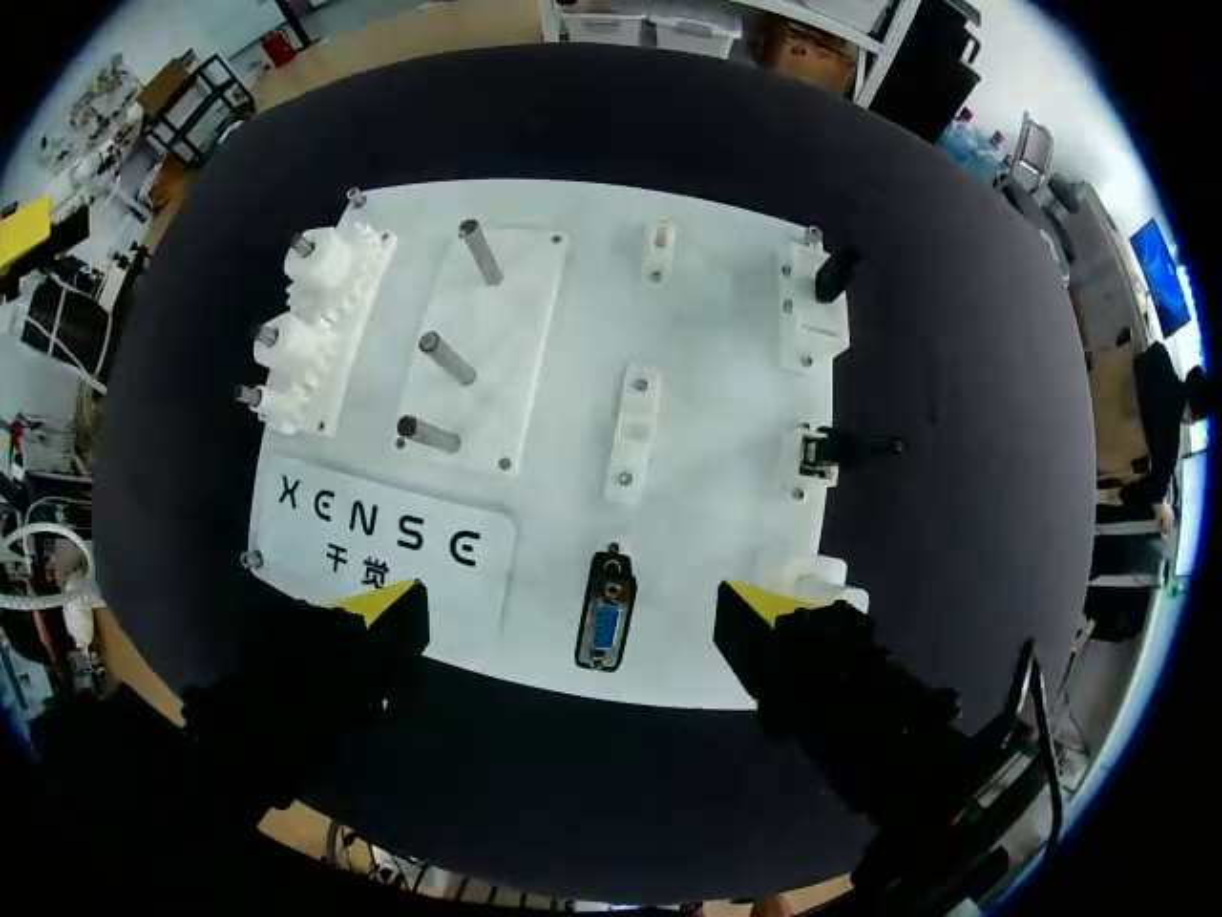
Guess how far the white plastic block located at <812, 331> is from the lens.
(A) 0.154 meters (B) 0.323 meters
A
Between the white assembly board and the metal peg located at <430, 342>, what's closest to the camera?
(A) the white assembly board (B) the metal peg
B
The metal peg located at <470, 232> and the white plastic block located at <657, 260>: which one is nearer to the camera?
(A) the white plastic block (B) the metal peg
B
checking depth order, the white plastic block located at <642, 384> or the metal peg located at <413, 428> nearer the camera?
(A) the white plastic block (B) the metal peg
B
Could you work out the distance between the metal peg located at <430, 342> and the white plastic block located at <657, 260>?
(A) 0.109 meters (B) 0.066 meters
A
